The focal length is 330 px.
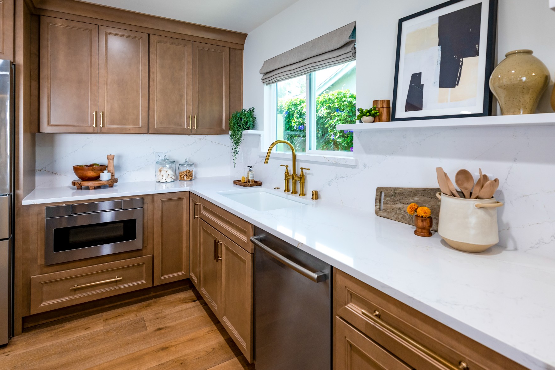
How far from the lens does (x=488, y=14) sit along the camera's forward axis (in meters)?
1.32

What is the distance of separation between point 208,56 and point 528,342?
3.27 metres

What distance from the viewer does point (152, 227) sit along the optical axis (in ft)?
9.25

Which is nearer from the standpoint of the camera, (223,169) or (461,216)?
(461,216)

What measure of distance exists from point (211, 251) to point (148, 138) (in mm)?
1542

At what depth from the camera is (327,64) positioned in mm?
2231

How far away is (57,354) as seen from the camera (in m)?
2.16

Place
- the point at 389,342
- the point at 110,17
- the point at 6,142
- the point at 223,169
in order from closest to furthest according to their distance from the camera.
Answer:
the point at 389,342 → the point at 6,142 → the point at 110,17 → the point at 223,169

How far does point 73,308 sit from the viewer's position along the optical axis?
2671mm

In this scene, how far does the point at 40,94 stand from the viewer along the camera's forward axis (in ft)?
8.64

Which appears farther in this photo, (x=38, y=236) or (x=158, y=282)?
(x=158, y=282)

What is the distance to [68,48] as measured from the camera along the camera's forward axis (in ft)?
8.86

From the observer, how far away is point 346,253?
1.23 m

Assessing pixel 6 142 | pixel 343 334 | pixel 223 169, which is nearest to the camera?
pixel 343 334

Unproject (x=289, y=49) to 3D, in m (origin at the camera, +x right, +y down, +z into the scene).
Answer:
(0.10, -1.10, 2.68)

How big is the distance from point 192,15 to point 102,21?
74cm

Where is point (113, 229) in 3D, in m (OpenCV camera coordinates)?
(-1.31, 0.35, 2.69)

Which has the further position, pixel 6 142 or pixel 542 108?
pixel 6 142

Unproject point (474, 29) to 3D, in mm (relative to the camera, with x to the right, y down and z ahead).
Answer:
(827, -650, 1361)

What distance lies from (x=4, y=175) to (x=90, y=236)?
2.29ft

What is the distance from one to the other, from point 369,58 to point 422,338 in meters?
1.55

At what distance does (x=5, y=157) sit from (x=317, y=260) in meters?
2.15

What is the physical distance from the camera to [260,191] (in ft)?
9.23
